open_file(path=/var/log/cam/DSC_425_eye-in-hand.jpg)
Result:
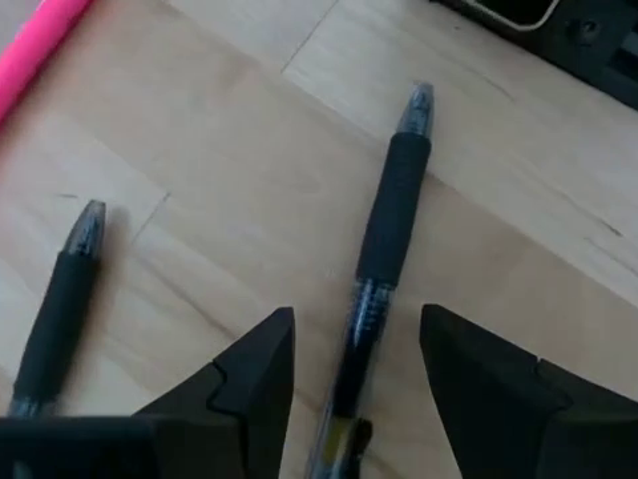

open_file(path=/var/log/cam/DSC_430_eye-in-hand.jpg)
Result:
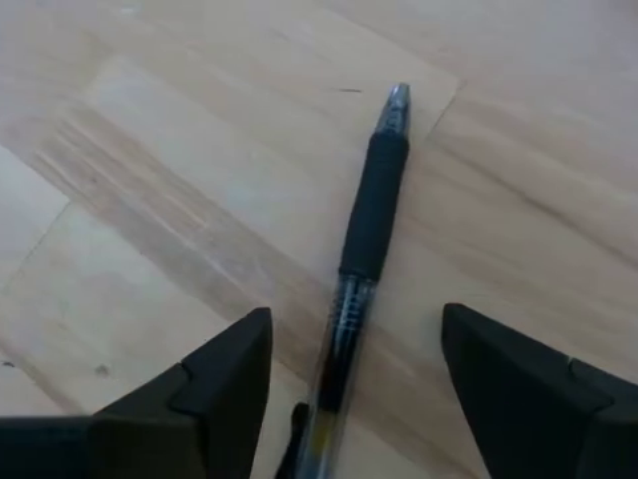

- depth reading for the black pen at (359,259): 10cm.
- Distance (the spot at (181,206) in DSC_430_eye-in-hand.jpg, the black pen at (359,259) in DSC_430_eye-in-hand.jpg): 5cm.
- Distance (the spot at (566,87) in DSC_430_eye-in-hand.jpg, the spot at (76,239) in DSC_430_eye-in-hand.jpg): 14cm.
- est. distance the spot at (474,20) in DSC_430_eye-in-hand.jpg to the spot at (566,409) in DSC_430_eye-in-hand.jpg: 10cm.
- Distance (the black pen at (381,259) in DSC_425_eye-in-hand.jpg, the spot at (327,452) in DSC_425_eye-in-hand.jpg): 5cm.
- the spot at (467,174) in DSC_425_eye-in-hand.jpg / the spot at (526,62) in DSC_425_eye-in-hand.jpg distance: 4cm.
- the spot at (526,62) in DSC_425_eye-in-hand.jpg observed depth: 12cm.
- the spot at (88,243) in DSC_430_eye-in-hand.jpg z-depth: 12cm.
